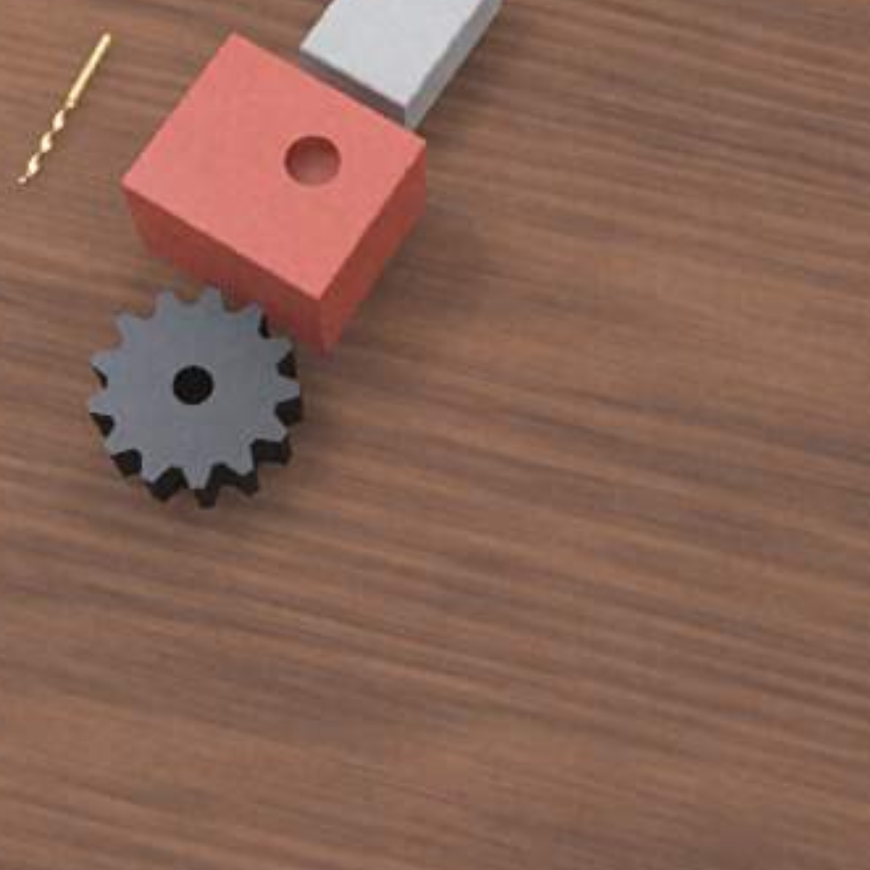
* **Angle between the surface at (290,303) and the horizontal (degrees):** 90°
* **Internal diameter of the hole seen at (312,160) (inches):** 0.6 inches
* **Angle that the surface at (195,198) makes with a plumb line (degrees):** 90°
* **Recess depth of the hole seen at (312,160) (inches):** 0.3 inches
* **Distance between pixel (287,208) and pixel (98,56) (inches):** 3.9 inches
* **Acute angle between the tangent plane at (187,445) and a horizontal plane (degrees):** 0°
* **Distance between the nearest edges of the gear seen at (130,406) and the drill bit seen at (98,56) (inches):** 2.4 inches
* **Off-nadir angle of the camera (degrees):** 18°
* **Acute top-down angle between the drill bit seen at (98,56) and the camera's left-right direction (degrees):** 66°
